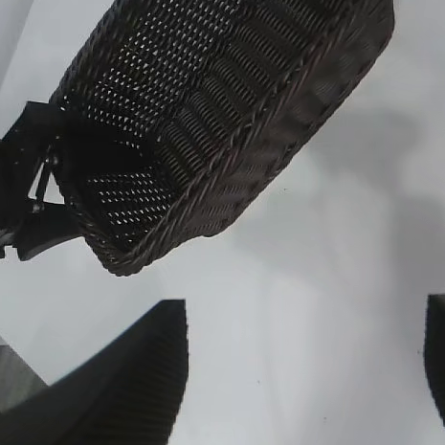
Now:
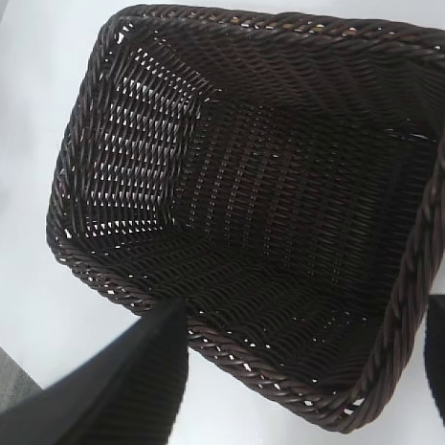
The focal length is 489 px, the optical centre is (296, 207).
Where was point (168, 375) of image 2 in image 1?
on the gripper
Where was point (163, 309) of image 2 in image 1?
on the gripper
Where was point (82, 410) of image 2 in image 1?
on the gripper
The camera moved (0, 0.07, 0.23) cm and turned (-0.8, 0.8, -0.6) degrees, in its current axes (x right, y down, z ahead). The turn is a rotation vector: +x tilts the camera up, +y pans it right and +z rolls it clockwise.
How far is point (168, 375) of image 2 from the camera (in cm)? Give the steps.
In image 1: it moves with the camera, so can't triangulate
Depth: about 10.7 cm
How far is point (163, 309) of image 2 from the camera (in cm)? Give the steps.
In image 1: it moves with the camera, so can't triangulate
Depth: about 11.0 cm
